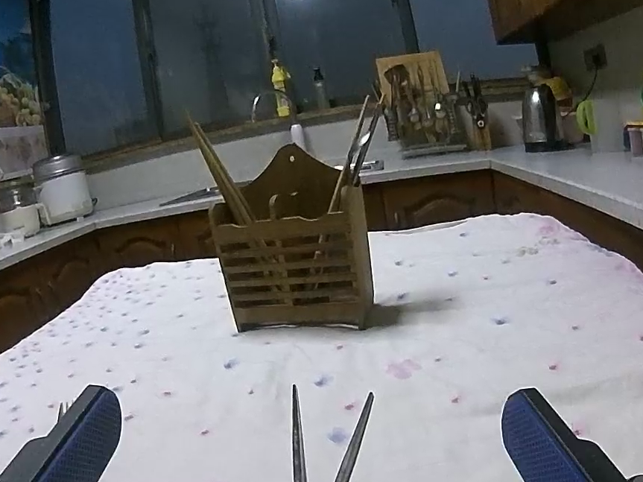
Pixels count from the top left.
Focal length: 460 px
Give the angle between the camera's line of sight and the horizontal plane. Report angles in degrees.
13

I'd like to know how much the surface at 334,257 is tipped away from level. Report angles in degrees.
88

